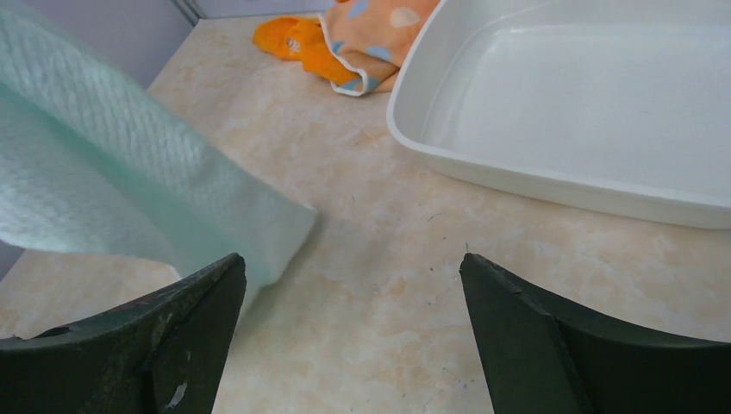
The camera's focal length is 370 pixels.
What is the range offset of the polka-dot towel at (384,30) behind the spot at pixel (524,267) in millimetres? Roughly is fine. roughly 186 mm
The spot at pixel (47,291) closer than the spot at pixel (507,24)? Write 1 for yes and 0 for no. 0
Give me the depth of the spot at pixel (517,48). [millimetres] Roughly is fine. roughly 460 mm
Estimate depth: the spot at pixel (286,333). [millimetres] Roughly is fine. roughly 395 mm
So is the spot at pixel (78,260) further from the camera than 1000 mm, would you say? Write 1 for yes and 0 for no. 0
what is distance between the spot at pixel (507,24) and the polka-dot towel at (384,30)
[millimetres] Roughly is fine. roughly 165 mm
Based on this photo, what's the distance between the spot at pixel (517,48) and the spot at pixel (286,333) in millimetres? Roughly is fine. roughly 434 mm
